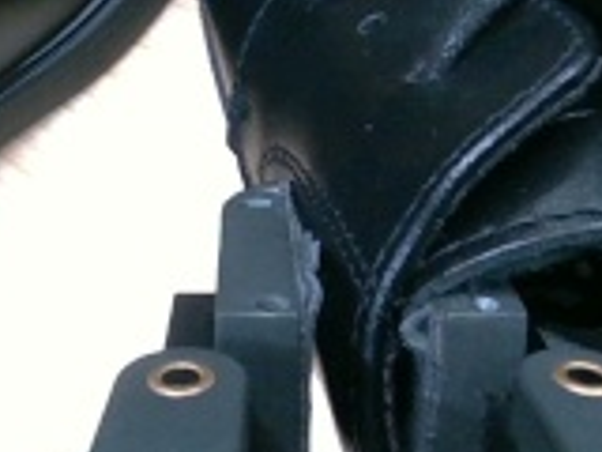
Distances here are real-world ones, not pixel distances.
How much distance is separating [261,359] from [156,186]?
5.33 inches

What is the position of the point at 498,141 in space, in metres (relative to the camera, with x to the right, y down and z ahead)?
(0.020, -0.009, 0.086)

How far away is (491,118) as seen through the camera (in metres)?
0.087

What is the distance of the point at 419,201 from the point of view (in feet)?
0.282

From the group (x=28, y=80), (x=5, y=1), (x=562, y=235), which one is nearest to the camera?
(x=562, y=235)

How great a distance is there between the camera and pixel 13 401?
0.196 meters

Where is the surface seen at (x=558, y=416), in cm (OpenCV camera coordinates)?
(2.1, 1.6, 6.9)

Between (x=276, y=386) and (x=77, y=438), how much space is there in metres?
0.122

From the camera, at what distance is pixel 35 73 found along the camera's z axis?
212mm

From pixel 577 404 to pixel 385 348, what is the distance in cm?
2.0

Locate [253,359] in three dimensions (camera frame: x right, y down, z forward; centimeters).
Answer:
(-0.5, 1.3, 8.2)

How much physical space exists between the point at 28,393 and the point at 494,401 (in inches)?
5.67

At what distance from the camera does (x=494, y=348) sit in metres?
0.081

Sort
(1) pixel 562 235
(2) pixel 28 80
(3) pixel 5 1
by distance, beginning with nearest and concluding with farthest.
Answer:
(1) pixel 562 235, (3) pixel 5 1, (2) pixel 28 80

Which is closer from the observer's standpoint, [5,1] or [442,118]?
[442,118]

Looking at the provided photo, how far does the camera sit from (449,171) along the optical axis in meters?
0.086

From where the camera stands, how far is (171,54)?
22.6 centimetres

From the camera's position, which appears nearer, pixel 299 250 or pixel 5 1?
pixel 299 250

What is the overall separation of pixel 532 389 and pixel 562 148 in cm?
2.8

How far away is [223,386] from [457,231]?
0.098 ft

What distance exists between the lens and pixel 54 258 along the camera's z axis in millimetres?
209

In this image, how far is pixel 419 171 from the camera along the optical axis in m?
0.088
